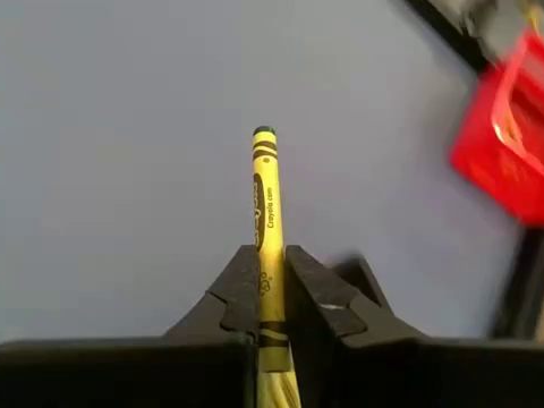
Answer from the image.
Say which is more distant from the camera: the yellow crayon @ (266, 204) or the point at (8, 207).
The point at (8, 207).
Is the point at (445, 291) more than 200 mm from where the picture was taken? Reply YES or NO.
YES.
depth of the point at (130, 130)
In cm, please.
Approximately 22.3 cm.
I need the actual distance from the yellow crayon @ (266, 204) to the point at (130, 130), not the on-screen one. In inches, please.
Approximately 5.9 in.
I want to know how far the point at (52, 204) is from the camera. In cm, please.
Approximately 19.1 cm.
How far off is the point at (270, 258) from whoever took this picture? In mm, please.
Approximately 99 mm.
